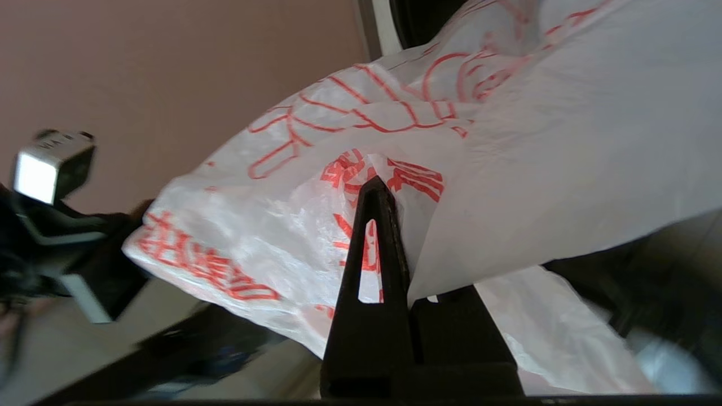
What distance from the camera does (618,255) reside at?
1.624ft

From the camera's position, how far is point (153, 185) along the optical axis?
1.710 ft

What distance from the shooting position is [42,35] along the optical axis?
388 millimetres

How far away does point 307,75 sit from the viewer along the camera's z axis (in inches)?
24.94

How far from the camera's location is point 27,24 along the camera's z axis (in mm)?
379

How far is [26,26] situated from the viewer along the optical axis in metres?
0.38

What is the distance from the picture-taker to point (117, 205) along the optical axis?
1.637 ft

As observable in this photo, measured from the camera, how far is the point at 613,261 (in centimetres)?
48.5

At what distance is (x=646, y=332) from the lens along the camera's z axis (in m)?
0.41
